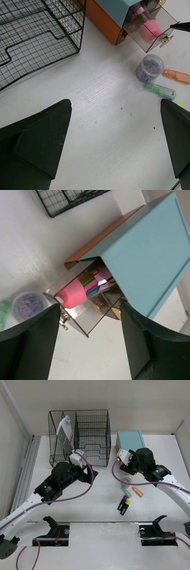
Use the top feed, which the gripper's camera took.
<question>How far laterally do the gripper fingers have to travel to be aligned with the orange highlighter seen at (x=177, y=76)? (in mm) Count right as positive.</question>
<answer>+163</answer>
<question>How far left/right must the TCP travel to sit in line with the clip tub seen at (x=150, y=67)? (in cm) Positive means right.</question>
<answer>+7.8</answer>
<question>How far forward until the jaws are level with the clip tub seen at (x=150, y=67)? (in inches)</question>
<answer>9.1</answer>
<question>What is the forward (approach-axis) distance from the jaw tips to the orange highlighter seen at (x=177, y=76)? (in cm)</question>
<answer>24.6</answer>
